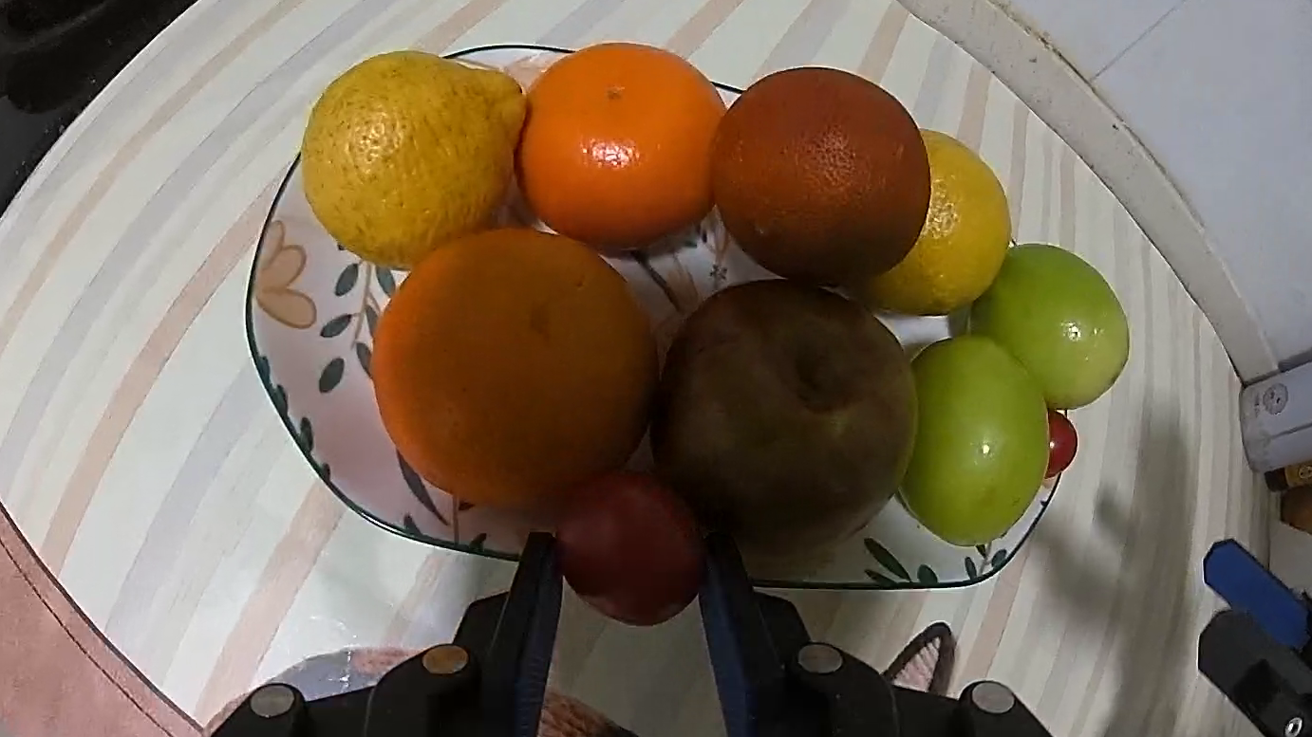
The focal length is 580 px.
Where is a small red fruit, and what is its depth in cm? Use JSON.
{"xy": [628, 541], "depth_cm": 10.8}
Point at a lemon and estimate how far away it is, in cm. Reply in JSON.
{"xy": [407, 156], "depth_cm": 11.2}
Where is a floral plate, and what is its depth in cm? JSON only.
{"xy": [317, 302], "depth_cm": 14.4}
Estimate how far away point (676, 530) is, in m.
0.11
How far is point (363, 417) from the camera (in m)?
0.14
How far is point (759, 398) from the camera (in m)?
0.11
